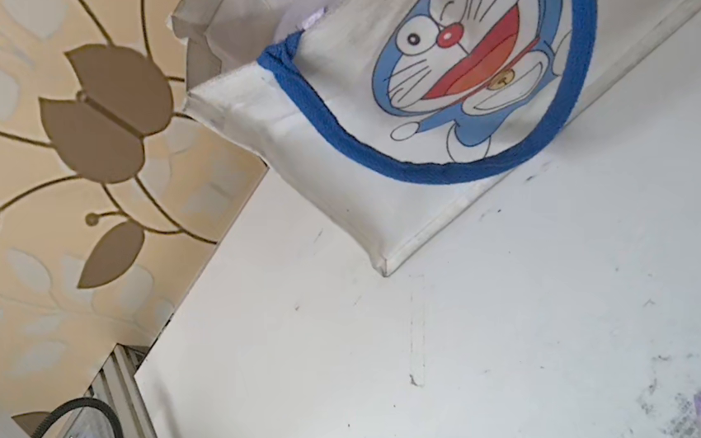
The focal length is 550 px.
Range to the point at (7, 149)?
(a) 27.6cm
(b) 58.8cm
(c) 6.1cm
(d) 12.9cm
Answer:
(b)
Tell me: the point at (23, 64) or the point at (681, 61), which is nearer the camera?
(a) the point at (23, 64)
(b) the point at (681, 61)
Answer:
(b)
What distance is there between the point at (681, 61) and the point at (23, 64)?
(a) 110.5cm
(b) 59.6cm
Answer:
(b)
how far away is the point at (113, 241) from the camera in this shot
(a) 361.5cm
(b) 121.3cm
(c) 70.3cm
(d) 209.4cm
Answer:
(c)
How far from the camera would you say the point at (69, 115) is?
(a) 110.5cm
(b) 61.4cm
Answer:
(b)
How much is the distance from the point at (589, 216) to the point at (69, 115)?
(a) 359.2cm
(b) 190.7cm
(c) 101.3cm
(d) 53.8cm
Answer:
(d)
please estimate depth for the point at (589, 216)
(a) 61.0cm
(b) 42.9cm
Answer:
(b)
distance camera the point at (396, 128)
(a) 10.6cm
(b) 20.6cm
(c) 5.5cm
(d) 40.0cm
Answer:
(d)
